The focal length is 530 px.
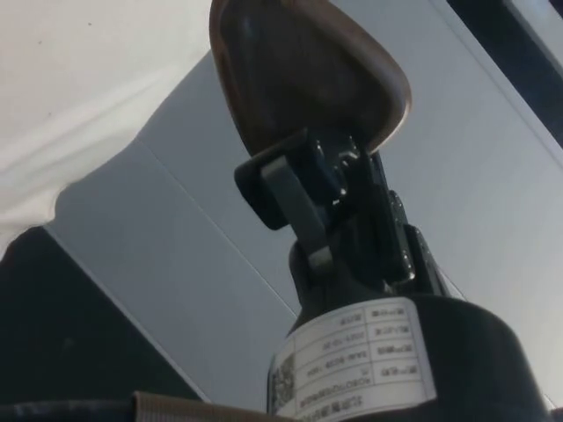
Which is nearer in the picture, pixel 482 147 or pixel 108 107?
pixel 108 107

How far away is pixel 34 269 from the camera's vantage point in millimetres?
1604

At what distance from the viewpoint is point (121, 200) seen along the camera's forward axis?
1534mm

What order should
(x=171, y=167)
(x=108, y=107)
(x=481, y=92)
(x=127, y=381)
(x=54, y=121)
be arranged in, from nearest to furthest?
1. (x=54, y=121)
2. (x=108, y=107)
3. (x=481, y=92)
4. (x=171, y=167)
5. (x=127, y=381)

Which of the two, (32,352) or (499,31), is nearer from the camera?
(499,31)

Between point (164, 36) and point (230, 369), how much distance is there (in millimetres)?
1208

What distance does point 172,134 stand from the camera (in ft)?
4.683

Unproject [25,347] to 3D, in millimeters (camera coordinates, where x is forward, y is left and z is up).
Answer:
(1622, 773, -383)

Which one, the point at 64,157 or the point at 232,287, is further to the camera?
the point at 232,287

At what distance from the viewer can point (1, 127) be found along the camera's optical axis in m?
0.483

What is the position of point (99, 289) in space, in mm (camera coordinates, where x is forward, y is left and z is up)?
(1623, 553, -209)

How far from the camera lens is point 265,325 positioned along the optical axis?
1.542 m

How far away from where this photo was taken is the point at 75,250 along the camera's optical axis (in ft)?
5.337

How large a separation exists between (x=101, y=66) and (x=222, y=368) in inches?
48.70

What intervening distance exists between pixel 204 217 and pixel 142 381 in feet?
1.891

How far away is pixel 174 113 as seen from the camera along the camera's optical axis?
140.7cm

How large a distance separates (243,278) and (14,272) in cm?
68.3

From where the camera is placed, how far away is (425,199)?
53.47 inches

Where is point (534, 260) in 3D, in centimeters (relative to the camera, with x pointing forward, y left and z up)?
(135.8, -63.2, -10.1)

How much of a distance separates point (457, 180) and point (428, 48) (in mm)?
325

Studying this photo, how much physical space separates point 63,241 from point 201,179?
50.3cm

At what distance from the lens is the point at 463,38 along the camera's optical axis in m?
1.247

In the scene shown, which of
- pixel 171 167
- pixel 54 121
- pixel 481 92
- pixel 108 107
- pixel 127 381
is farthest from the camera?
pixel 127 381
